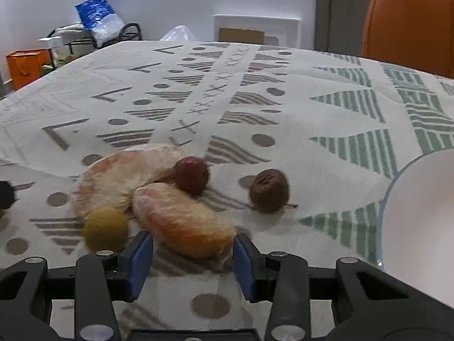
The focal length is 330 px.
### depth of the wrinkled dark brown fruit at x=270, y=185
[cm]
The camera sees the wrinkled dark brown fruit at x=270, y=185 at a depth of 18.5 cm.

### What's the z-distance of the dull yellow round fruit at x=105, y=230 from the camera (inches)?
The distance between the lens and the dull yellow round fruit at x=105, y=230 is 6.6 in.

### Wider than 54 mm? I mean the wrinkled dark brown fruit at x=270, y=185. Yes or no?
no

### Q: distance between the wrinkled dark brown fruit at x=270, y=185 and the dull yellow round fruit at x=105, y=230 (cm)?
The Euclidean distance from the wrinkled dark brown fruit at x=270, y=185 to the dull yellow round fruit at x=105, y=230 measures 9.6 cm.

